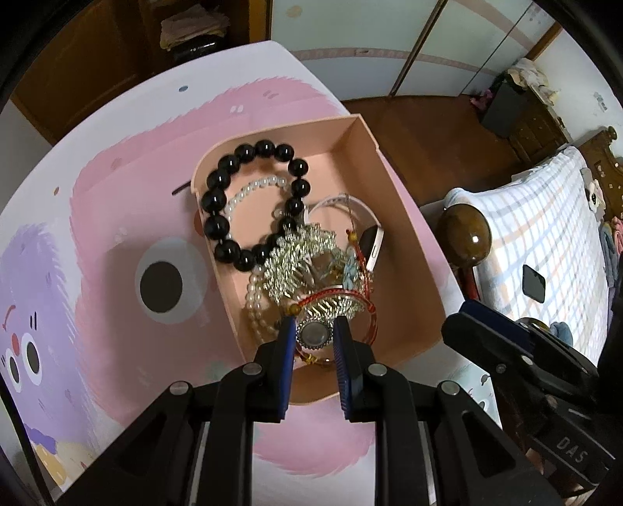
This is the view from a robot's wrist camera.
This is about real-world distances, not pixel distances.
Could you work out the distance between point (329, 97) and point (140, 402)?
36.4 centimetres or so.

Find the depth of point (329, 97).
22.8 centimetres.

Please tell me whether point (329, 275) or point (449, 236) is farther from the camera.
Farther: point (449, 236)

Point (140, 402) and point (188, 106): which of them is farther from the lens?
Point (188, 106) is further away.

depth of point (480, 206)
About 39.9 centimetres from the camera.

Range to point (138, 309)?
Depth: 16.0 centimetres.

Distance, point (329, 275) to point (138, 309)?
roughly 15.7 centimetres

